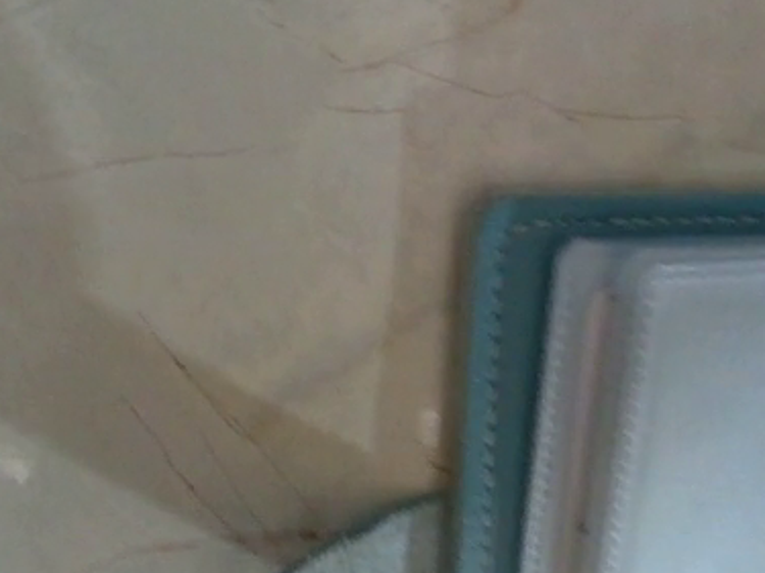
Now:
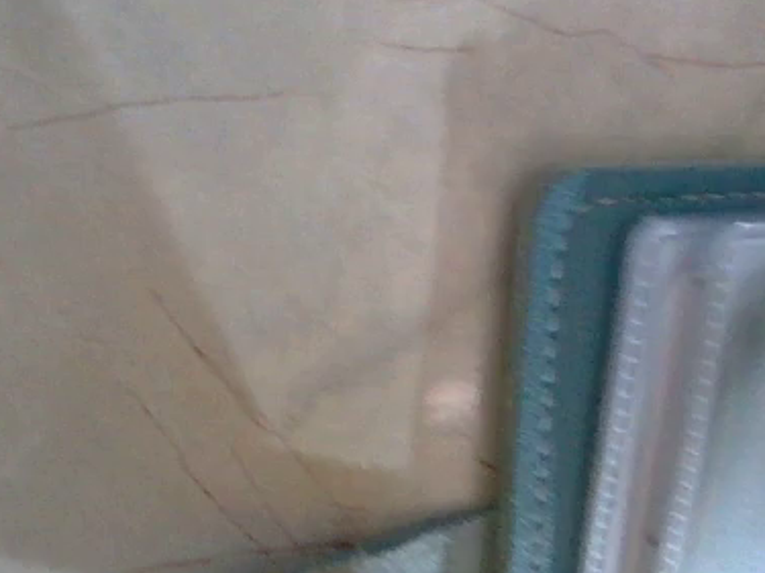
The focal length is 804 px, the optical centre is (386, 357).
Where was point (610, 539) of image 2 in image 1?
[544, 533]
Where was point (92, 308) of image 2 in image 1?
[89, 328]
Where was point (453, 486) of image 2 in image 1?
[407, 484]
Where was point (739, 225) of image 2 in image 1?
[646, 257]
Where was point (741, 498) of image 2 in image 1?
[667, 499]
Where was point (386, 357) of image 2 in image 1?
[342, 371]
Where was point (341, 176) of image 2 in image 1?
[297, 217]
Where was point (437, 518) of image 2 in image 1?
[394, 513]
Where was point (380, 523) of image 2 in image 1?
[342, 515]
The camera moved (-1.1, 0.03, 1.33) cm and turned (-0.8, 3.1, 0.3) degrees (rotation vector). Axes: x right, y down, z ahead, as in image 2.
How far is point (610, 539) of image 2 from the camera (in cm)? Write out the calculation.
In image 1: (544, 533)
Lens distortion: small
Corrected for the turn = (544, 533) rotated by (0.8, -3.1, -0.3) degrees = (500, 519)
Disparity in x = 500 - 610 = -110 px
Pixels from centre = 500 - 386 = 114 px
Depth = (focal length * move right - pixels from centre * move ahead) / disparity = (804 * (-1.1) - 114 * 1.33) / (-110) = (-884.4 - 151.62) / (-110) = -1036.02 / (-110) = 9.4 cm
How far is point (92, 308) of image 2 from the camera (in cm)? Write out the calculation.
In image 1: (89, 328)
Lens distortion: small
Corrected for the turn = (89, 328) rotated by (0.8, -3.1, -0.3) degrees = (38, 318)
Disparity in x = 38 - 92 = -54 px
Pixels from centre = 38 - 386 = -348 px
Depth = (focal length * move right - pixels from centre * move ahead) / disparity = (804 * (-1.1) - (-348) * 1.33) / (-54) = (-884.4 - (-462.84)) / (-54) = -421.56 / (-54) = 7.8 cm
